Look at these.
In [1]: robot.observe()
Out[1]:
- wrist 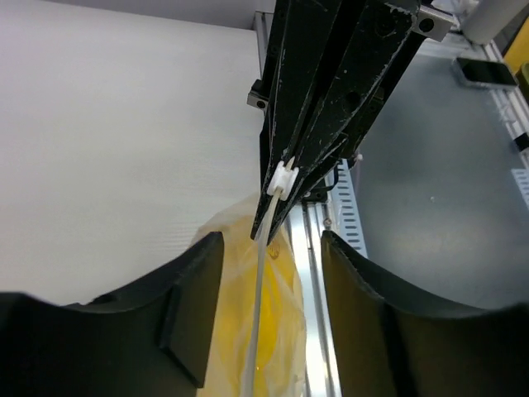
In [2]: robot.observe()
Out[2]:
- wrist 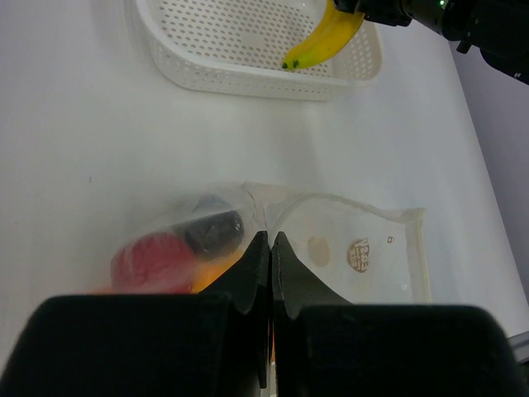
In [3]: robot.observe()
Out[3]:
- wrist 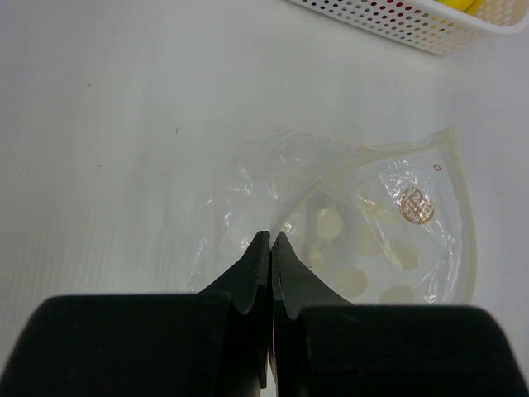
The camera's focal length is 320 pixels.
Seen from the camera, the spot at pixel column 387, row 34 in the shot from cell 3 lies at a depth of 0.389 meters.
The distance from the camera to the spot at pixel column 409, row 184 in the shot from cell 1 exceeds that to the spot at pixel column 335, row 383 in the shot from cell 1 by 0.155 meters.
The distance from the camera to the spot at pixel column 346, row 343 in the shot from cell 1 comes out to 0.098 meters.
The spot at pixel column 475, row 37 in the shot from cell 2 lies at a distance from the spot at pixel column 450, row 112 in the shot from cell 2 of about 0.473 meters.
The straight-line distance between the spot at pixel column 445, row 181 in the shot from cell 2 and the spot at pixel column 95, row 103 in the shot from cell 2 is 0.591 meters.
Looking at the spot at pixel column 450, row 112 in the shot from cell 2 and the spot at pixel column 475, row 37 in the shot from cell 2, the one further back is the spot at pixel column 450, row 112 in the shot from cell 2.
